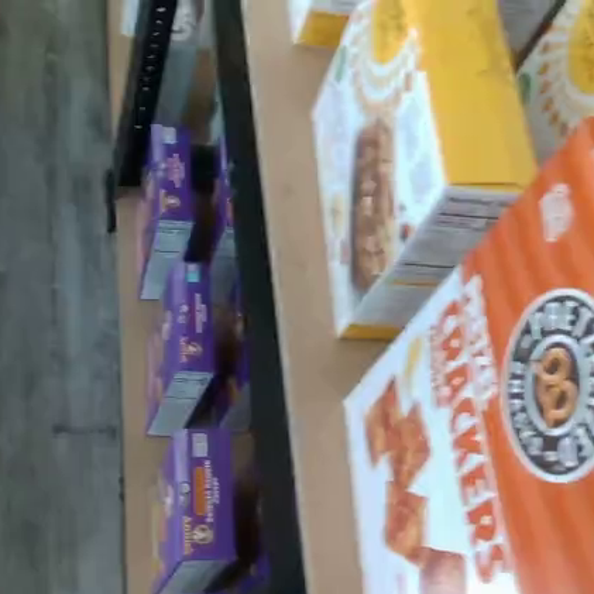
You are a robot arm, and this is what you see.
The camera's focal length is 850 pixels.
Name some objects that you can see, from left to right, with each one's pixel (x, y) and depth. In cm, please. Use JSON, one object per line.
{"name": "purple snack box", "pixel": [167, 220], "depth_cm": 98.4}
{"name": "purple snack box", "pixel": [181, 350], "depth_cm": 92.5}
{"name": "purple snack box", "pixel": [223, 267], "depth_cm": 107.1}
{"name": "purple snack box", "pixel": [233, 401], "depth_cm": 102.2}
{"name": "yellow cereal box", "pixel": [422, 141], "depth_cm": 35.3}

